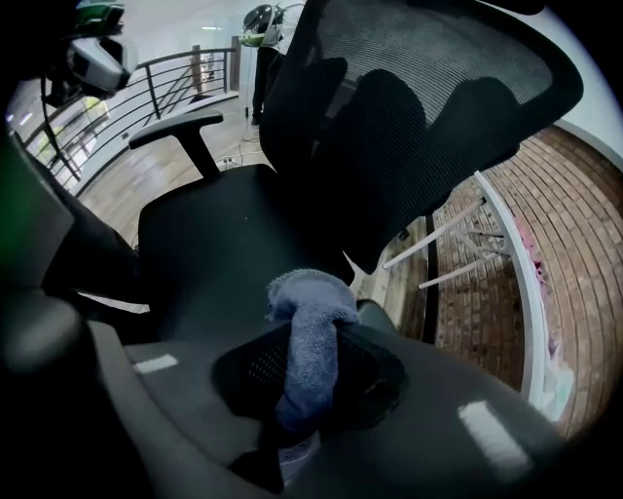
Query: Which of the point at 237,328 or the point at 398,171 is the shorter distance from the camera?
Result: That's the point at 398,171.
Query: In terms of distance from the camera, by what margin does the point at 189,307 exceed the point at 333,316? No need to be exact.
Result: The point at 189,307 sits 138 millimetres further back.
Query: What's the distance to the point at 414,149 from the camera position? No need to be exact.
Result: Estimated at 141 millimetres.
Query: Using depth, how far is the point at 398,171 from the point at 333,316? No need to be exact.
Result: ~191 millimetres
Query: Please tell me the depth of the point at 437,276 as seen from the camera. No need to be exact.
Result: Depth: 916 millimetres.
